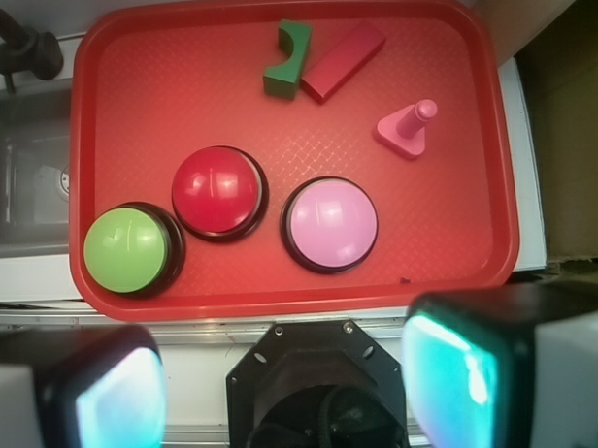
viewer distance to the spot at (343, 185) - 27.4 cm
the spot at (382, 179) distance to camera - 30.5 cm
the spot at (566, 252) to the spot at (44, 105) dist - 54.5 cm
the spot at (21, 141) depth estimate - 29.7 cm
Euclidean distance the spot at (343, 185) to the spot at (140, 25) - 25.6 cm
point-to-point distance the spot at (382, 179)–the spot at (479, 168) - 9.8 cm
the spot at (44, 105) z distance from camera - 30.1 cm
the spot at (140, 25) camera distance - 29.9 cm
